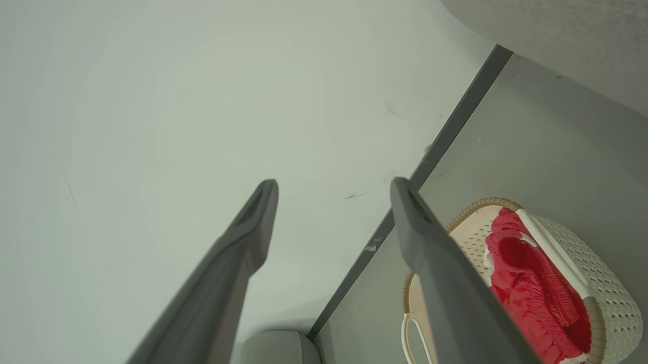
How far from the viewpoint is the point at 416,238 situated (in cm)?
8.3

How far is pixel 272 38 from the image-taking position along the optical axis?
18.43 inches

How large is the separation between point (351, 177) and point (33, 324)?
1.246 m

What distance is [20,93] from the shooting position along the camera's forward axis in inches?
17.96

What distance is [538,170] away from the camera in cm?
47.2

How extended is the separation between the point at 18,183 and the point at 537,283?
3.068ft

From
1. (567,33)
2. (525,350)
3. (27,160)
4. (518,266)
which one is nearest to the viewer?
(525,350)

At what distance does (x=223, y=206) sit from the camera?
2.338ft

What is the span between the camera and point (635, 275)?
0.328 m

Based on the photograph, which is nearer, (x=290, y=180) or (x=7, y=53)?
(x=7, y=53)

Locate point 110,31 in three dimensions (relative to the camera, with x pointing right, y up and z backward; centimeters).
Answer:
(-33.5, 23.7, -42.4)

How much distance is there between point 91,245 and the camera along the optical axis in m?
0.726

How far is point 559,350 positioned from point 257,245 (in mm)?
395

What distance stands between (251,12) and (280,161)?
0.303 meters

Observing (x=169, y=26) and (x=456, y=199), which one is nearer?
(x=169, y=26)

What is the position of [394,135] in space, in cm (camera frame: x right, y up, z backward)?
(15.9, 10.6, -63.8)

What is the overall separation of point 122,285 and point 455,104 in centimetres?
106.7

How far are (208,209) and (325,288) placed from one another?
1.806 ft

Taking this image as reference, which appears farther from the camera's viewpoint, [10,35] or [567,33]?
[10,35]

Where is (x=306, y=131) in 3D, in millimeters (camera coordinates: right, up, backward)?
(-35, 108, -600)

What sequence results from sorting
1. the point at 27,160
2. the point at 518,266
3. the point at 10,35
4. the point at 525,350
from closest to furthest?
the point at 525,350 < the point at 518,266 < the point at 10,35 < the point at 27,160

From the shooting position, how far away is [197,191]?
667 millimetres

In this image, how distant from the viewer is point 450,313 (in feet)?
0.210
